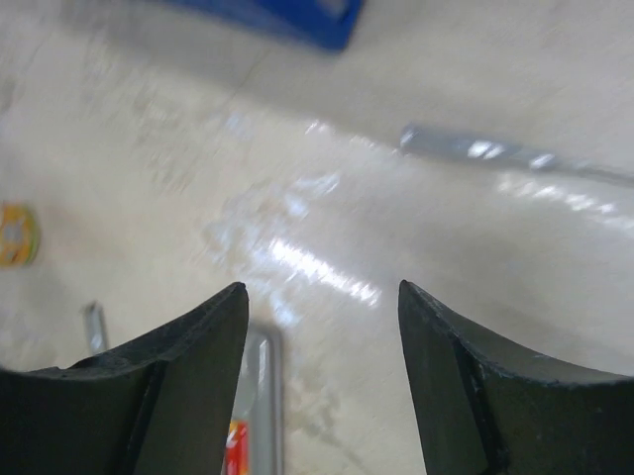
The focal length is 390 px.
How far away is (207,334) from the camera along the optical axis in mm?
97

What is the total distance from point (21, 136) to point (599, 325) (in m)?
0.51

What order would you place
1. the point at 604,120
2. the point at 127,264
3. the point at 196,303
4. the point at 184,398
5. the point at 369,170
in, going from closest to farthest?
the point at 184,398 < the point at 604,120 < the point at 369,170 < the point at 196,303 < the point at 127,264

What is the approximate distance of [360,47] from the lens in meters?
0.22

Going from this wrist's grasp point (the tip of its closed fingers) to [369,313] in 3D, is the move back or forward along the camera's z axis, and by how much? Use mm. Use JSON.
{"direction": "forward", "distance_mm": 77}

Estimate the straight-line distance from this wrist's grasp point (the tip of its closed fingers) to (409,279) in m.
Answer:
0.08

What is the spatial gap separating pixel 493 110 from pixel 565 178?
4.7 cm

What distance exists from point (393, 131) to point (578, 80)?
88 mm

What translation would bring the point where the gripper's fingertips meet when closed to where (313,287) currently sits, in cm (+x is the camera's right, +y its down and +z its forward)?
(-0.6, 0.9, 9.4)

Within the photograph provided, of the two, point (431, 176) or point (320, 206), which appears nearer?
point (431, 176)

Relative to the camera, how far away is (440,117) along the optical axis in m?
0.20

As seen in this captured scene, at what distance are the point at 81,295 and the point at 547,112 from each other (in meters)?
0.39

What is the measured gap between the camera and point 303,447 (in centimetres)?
25.2

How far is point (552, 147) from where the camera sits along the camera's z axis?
18.0 cm

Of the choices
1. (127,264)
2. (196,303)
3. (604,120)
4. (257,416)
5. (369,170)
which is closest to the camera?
(604,120)

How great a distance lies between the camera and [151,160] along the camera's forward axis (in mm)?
307

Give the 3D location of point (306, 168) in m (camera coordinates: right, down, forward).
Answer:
(-0.011, -0.046, 0.242)

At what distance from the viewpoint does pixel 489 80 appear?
19.1cm

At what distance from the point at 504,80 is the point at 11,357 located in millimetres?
539

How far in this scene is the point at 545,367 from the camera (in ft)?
0.23

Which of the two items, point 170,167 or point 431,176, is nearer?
point 431,176

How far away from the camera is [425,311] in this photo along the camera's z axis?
110 mm

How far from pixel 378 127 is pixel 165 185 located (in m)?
0.17

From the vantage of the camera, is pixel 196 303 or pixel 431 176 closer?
pixel 431 176

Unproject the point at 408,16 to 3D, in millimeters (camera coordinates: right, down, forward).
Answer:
(45, -123, 208)

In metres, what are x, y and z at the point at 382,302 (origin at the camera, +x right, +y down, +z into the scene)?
(0.033, 0.033, 0.222)

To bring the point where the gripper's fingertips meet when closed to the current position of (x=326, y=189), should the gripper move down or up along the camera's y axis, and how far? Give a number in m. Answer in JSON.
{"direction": "up", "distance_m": 0.051}
